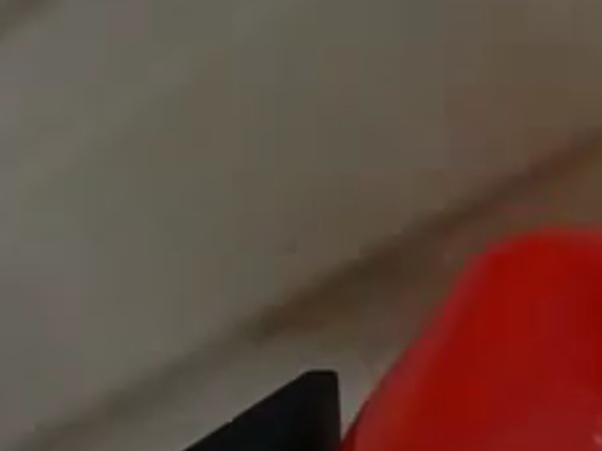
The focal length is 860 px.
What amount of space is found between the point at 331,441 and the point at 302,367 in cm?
3.3

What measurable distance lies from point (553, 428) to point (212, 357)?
70mm

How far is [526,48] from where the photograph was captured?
0.112 meters

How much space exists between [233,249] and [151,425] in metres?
0.031

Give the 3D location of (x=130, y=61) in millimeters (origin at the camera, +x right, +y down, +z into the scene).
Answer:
(-22, -22, 126)

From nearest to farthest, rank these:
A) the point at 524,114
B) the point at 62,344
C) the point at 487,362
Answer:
the point at 487,362 → the point at 524,114 → the point at 62,344

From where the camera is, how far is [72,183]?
0.430 ft

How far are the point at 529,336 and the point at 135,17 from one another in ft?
0.245

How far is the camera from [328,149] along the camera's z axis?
0.397ft

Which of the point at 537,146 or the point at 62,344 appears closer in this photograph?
the point at 537,146

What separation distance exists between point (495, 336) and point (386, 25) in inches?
2.11

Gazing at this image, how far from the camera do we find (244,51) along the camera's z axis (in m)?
0.122

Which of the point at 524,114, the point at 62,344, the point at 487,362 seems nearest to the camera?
the point at 487,362

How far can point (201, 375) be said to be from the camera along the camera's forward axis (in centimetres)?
13.2

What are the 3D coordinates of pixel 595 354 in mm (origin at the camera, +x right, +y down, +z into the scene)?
(26, 11, 72)

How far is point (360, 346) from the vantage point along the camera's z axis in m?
0.125

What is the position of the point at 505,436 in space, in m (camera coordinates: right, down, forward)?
(0.018, 0.018, 0.072)

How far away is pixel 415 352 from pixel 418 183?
38 mm

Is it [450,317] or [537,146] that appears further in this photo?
[537,146]

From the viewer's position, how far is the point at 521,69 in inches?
4.44

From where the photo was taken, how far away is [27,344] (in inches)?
5.42

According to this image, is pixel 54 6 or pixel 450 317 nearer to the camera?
pixel 450 317

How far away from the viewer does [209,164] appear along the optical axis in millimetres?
126
